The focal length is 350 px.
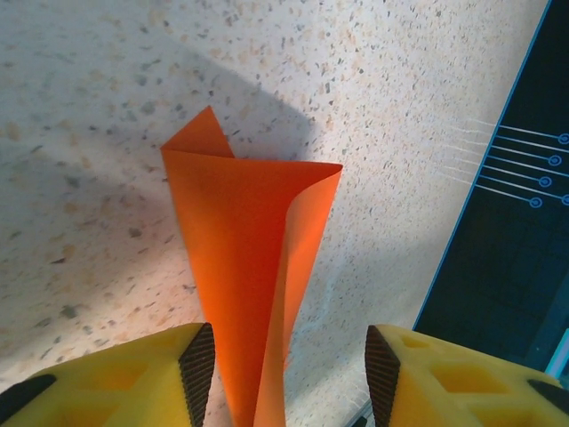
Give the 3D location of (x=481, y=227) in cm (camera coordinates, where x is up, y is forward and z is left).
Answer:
(-2.6, 62.3, -35.7)

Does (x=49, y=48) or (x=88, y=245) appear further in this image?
(x=88, y=245)

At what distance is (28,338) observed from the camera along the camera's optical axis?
8.6 cm

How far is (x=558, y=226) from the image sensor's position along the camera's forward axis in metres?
0.56

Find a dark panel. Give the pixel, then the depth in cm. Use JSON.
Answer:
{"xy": [507, 267], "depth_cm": 60.1}

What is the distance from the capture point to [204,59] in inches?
3.81

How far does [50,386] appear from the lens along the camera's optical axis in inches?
2.35

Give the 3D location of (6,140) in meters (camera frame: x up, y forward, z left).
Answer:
(0.015, 0.069, 0.056)

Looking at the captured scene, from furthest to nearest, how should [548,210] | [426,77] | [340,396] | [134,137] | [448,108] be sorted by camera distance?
[548,210], [340,396], [448,108], [426,77], [134,137]

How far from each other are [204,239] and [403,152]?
187 millimetres

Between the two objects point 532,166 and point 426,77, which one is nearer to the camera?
point 426,77

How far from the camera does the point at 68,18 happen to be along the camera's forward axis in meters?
0.07

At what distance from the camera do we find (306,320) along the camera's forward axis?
0.22m

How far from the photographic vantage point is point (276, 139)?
0.13 m

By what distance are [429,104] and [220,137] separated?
8.03 inches

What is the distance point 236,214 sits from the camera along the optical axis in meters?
0.10

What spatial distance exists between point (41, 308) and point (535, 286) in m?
0.70

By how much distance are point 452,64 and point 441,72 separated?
2.3cm
